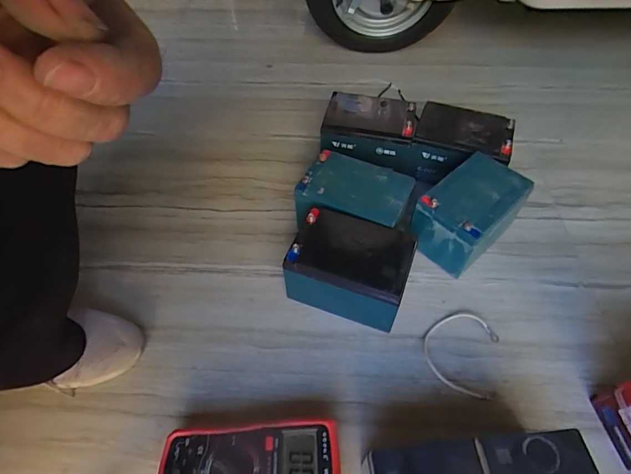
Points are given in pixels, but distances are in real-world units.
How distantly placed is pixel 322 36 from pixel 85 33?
886 mm

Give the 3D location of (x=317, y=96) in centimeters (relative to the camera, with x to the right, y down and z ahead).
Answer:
(0.5, -29.2, 81.7)

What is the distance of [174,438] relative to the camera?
40.7 cm

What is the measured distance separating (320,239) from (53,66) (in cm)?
40.4

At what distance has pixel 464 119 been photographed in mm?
630

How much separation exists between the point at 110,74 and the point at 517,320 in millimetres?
551

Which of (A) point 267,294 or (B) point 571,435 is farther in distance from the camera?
(A) point 267,294

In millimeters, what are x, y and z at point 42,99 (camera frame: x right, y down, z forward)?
(-81, -41, 117)

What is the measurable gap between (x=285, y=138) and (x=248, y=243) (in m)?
0.24

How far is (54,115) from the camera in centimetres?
12.2

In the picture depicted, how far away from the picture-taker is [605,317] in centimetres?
52.7

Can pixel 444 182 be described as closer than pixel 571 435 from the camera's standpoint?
No

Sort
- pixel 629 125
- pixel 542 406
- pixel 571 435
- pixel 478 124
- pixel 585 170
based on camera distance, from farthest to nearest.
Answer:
pixel 629 125 > pixel 585 170 > pixel 478 124 > pixel 542 406 > pixel 571 435

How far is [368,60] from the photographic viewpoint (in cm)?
90.9

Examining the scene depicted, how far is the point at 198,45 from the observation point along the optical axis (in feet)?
3.13

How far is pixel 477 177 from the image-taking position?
0.55 meters

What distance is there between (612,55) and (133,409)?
1.16 m

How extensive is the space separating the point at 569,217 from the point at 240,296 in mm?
538

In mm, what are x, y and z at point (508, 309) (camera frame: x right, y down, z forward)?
(263, 99, 535)

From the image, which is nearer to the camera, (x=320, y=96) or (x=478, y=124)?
(x=478, y=124)

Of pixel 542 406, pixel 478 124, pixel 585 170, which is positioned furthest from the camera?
pixel 585 170

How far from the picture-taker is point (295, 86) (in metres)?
0.83

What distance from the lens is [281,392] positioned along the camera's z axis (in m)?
0.47
